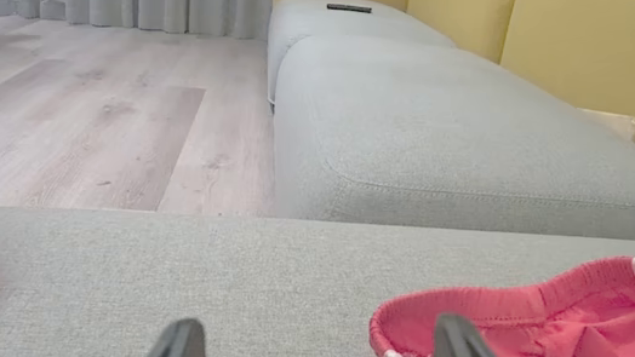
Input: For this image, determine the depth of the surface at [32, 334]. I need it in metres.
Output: 0.302 m
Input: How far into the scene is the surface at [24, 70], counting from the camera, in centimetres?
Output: 245.1 cm
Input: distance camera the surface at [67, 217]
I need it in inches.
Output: 18.1 in
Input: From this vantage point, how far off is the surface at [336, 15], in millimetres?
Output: 2029 mm
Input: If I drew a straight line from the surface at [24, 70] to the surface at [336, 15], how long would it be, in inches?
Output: 51.3 in
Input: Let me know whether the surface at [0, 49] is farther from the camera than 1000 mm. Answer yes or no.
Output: Yes
